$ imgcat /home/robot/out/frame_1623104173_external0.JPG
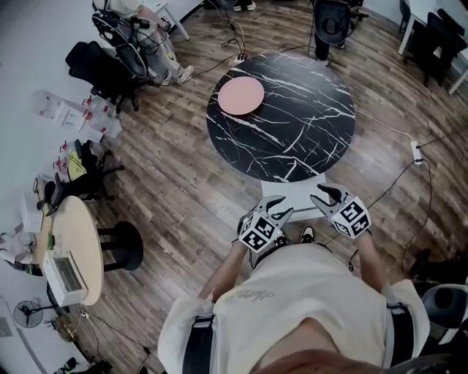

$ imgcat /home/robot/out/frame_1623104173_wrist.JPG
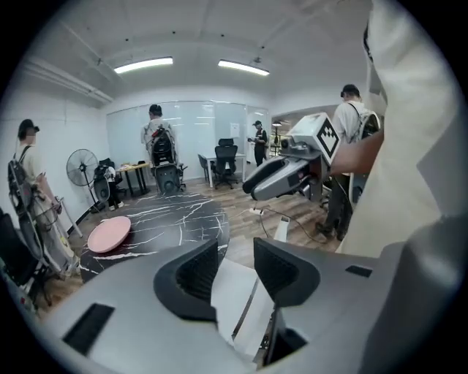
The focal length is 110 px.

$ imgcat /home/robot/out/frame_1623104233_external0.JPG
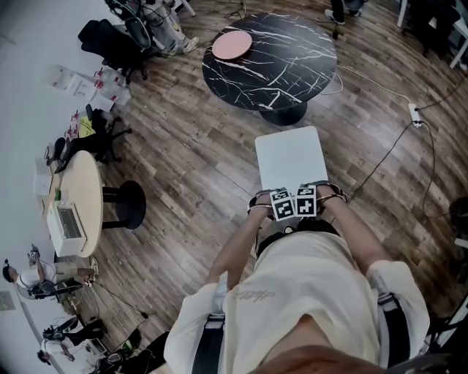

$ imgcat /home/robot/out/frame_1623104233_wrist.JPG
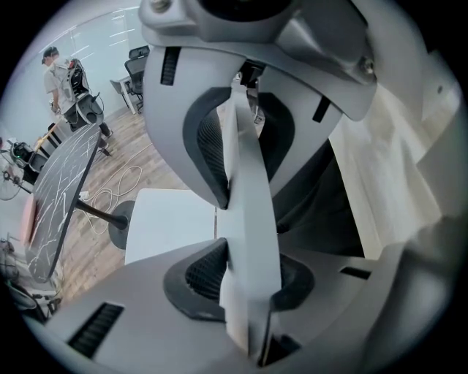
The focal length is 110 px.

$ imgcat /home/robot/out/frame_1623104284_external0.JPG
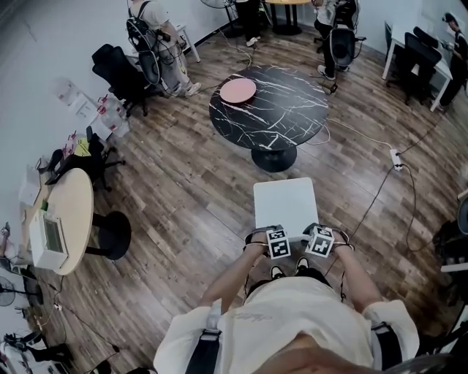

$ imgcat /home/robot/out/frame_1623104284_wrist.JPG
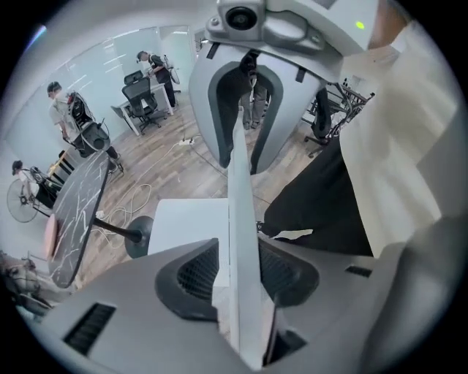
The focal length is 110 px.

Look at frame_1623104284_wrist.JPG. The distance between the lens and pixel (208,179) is 4 feet.
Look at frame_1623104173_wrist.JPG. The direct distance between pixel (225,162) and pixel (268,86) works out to 11 feet.
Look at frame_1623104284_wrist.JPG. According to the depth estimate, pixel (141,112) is 5 feet from the camera.
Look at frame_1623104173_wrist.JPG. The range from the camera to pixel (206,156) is 8 feet.
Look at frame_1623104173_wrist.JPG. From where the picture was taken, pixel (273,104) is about 11 feet away.
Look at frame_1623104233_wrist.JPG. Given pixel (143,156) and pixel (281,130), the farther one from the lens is pixel (143,156).
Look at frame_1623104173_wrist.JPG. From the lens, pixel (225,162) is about 8 feet away.
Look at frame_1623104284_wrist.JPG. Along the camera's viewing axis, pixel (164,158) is 4 feet out.
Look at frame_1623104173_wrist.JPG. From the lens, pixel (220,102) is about 9 feet away.
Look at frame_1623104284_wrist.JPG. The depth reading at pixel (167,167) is 4 feet.
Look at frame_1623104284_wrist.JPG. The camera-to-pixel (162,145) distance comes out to 5 feet.
